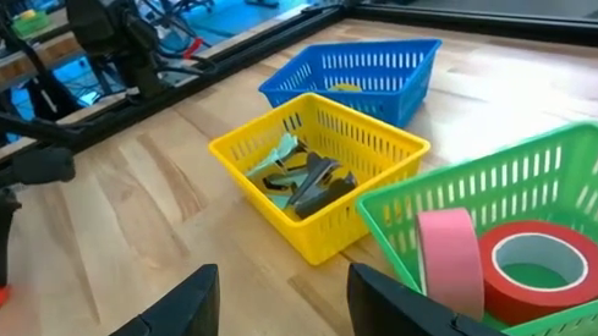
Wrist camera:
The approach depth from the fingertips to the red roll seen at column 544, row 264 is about 0.11 m.
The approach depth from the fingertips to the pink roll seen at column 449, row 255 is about 0.08 m.
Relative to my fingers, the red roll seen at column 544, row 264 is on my right.
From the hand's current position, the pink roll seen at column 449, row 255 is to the right.
